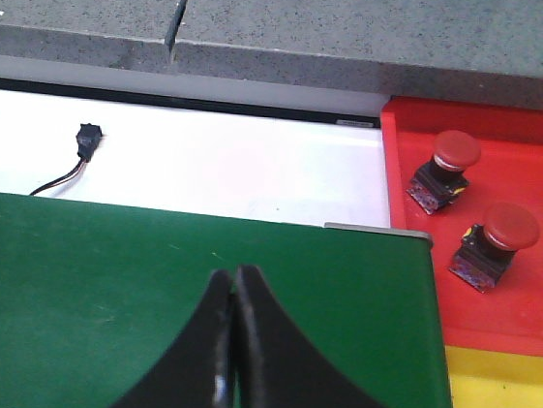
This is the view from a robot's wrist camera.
Q: Determine how far the end effector tips are from the glossy green conveyor belt. Use cm.
A: About 23.8 centimetres
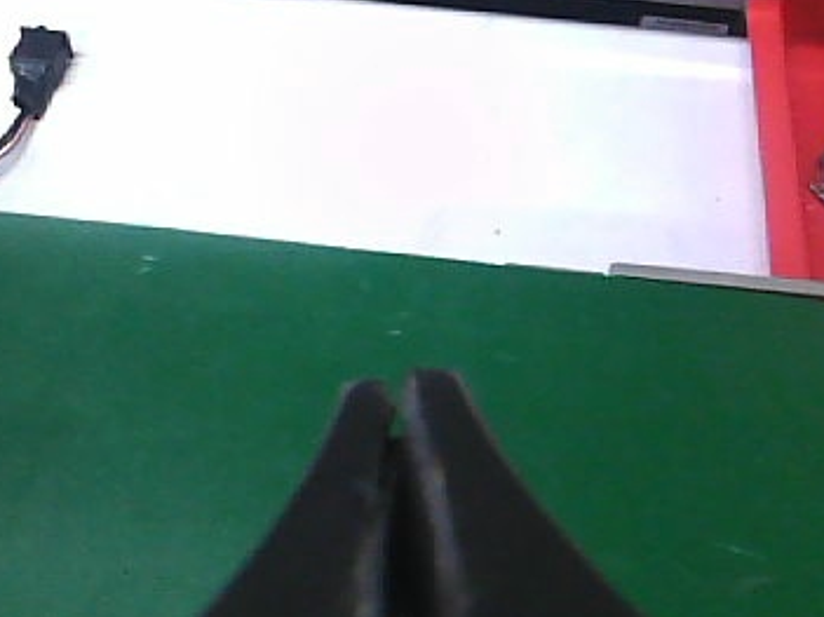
Q: Determine how far the end effector tips are from the glossy green conveyor belt. Use cm.
A: About 23.2 centimetres
